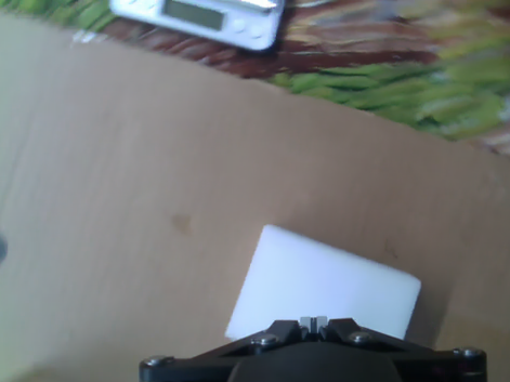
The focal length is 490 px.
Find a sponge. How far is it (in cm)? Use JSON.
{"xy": [325, 282], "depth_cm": 28.6}
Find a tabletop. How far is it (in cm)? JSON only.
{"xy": [135, 185], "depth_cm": 31.7}
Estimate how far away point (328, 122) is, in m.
0.322
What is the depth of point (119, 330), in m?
0.313
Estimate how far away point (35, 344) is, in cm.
31.2
